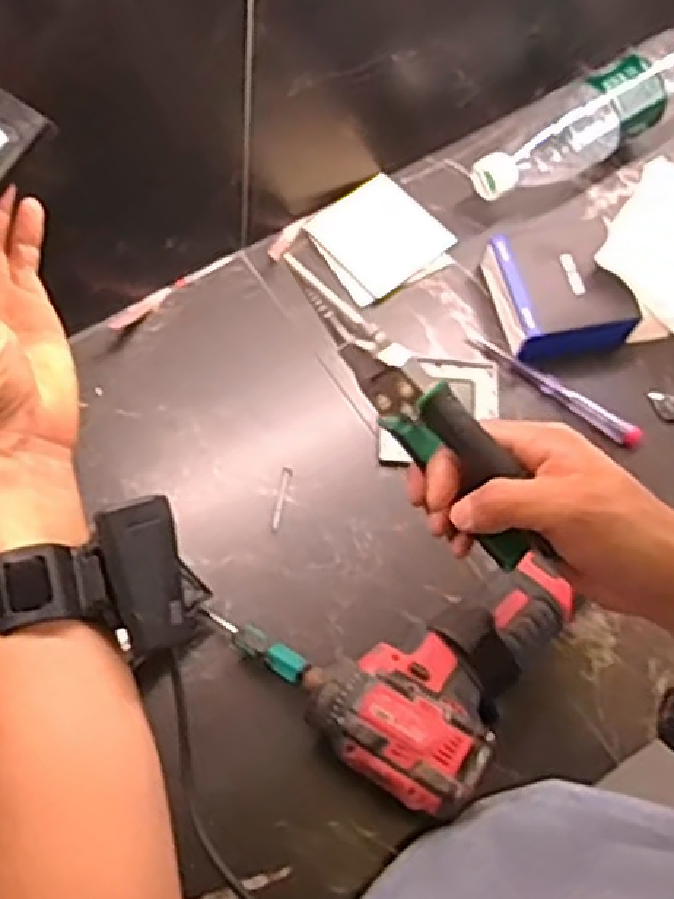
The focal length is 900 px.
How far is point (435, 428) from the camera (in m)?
0.436
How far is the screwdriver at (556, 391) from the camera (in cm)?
67.0
